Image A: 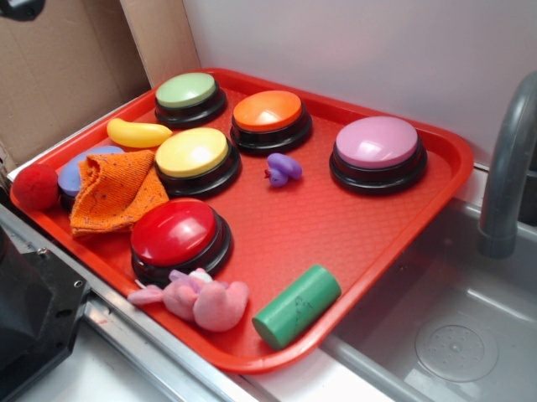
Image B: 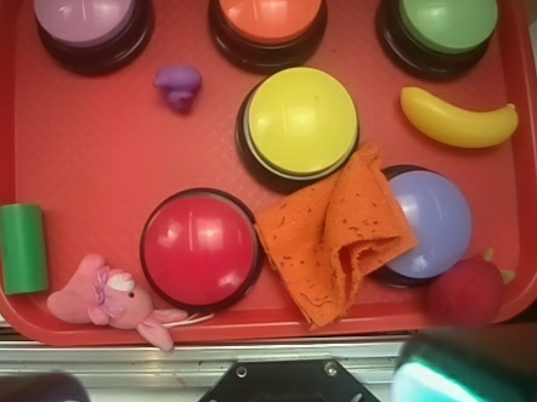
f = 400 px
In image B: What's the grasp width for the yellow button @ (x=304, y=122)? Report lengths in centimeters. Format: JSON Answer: {"result_cm": 8.1}
